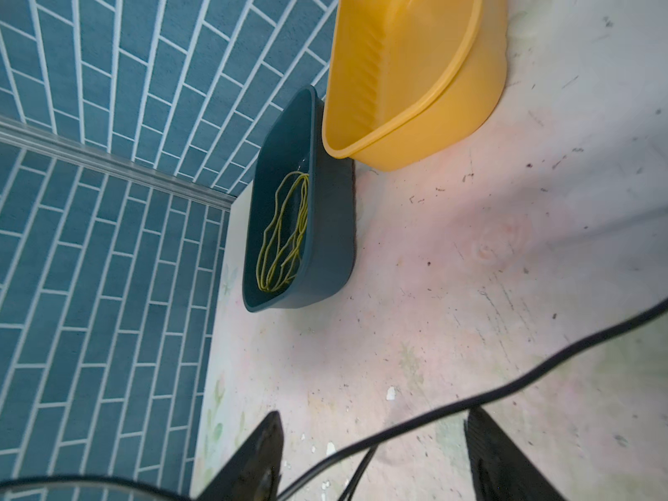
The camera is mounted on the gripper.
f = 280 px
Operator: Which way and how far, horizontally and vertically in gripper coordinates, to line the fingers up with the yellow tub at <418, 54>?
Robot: Right: 5.2 cm; up: 13.5 cm.
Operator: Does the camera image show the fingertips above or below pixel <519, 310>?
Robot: Below.
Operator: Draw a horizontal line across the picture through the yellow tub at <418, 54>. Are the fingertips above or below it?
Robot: Below.
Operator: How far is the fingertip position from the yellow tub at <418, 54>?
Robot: 31.8 cm.
